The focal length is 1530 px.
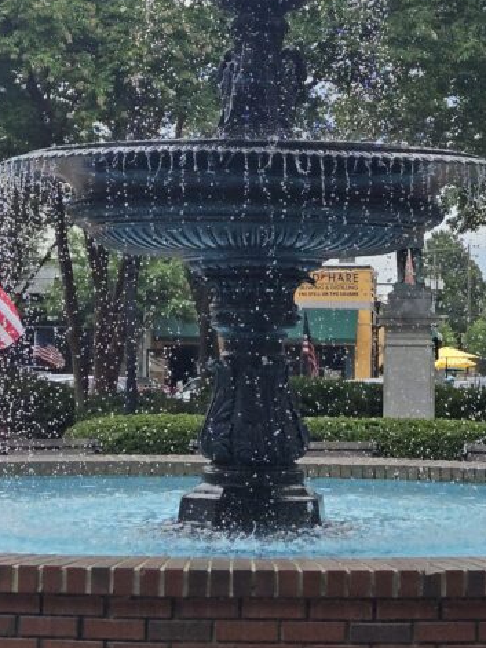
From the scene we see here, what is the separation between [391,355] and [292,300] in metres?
15.6

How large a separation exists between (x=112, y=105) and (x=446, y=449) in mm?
9515

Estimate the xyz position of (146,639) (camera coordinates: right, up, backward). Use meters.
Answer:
(-0.34, -1.13, -5.59)

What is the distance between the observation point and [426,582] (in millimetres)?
5599

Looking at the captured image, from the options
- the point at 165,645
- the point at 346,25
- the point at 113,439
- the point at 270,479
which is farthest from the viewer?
the point at 346,25

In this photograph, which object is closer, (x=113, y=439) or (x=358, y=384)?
(x=113, y=439)

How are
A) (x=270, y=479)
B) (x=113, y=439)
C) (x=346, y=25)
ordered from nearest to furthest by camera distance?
1. (x=270, y=479)
2. (x=113, y=439)
3. (x=346, y=25)

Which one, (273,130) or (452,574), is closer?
(452,574)

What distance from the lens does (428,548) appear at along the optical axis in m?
8.40

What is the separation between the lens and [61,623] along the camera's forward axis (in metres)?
5.62

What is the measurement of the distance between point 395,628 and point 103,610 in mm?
1054

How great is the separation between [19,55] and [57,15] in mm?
987

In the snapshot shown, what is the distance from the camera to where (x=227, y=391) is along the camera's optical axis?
9.47 meters

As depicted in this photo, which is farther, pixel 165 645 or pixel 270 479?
pixel 270 479

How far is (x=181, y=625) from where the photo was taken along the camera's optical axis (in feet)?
18.4

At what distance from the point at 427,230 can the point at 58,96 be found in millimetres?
17814

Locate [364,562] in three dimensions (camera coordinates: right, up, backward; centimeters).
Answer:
(46, -90, -588)

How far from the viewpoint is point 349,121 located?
2582 cm

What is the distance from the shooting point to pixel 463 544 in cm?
865

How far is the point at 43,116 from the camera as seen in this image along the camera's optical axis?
26.5m

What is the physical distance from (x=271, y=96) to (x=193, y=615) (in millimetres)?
4900

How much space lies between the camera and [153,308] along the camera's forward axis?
54894 millimetres

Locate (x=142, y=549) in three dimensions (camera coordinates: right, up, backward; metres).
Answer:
(-0.53, -1.19, -8.24)
